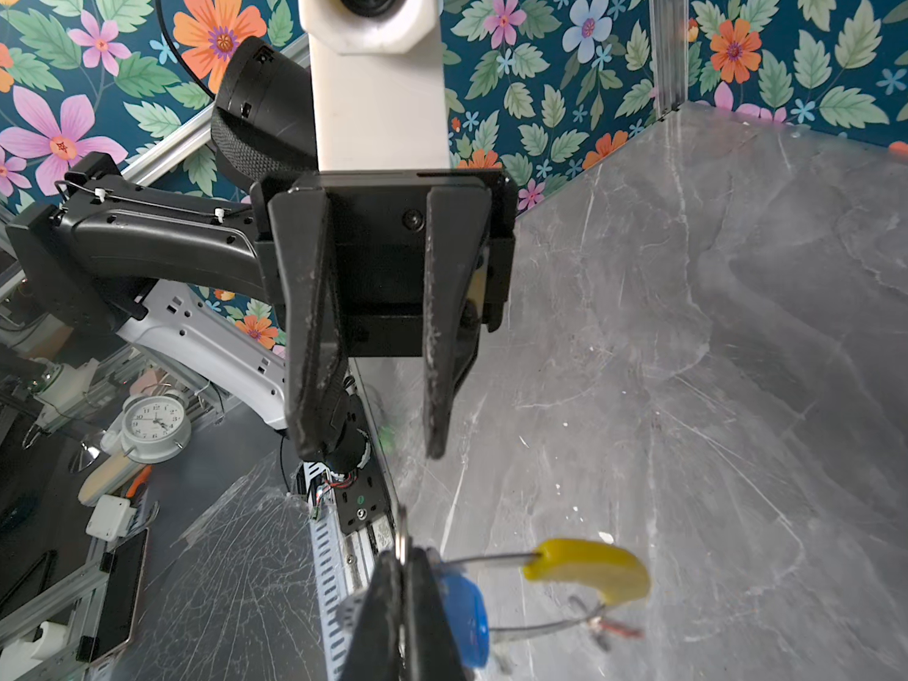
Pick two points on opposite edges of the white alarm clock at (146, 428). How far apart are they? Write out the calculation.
Real size ≈ 11.8 cm
Endpoints: (146, 396), (146, 463)
Size in the image = 463 - 396 = 67 px
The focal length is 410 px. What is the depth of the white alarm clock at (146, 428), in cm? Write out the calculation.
Distance from the camera = focal length · real size / size in the image = 410 · 11.8 / 67 = 72.2 cm
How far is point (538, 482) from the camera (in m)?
0.454
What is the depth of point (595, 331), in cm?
53.5
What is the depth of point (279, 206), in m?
0.136
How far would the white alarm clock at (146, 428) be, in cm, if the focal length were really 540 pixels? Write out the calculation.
Distance from the camera = focal length · real size / size in the image = 540 · 11.8 / 67 = 95.1 cm
